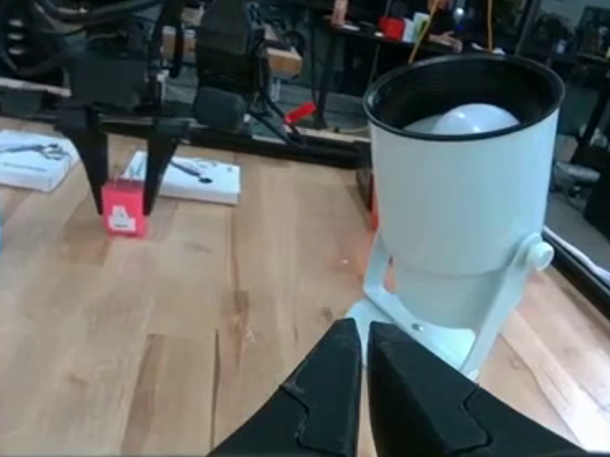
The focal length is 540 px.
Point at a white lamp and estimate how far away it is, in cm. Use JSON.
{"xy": [462, 154], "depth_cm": 26.6}
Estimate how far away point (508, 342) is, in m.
0.432
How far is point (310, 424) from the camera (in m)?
0.065
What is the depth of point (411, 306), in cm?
37.8
